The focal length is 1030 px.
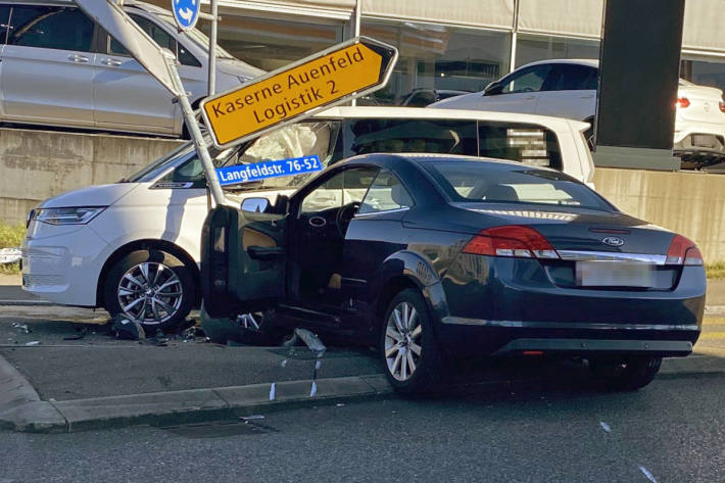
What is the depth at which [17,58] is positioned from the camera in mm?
12984

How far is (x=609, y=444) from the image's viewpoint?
518 cm

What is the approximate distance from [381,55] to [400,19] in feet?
33.1

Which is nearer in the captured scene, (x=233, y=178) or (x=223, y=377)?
(x=223, y=377)

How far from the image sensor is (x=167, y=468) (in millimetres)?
4641

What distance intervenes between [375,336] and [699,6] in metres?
15.2

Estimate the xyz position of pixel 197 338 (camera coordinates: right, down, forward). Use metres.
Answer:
(-1.32, 0.77, 8.23)

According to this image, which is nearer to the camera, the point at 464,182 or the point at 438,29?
the point at 464,182

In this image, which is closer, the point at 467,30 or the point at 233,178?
the point at 233,178

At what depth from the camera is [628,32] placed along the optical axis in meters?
12.7

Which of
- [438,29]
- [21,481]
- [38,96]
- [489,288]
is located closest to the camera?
[21,481]

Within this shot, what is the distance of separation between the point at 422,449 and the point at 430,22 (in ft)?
45.2

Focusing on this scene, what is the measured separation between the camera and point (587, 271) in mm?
5551

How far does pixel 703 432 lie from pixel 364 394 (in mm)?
1906

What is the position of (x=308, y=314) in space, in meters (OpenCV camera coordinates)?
(-0.36, 0.49, 7.02)

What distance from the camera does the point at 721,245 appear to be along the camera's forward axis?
40.8 ft

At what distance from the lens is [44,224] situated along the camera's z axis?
830cm

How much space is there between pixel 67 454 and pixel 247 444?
85 cm

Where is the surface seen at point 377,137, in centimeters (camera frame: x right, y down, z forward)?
(13, -92, 913)

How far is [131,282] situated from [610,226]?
402 centimetres

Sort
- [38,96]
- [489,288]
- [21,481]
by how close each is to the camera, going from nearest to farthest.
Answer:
[21,481] → [489,288] → [38,96]

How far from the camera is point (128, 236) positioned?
320 inches

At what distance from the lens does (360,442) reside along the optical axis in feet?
16.8
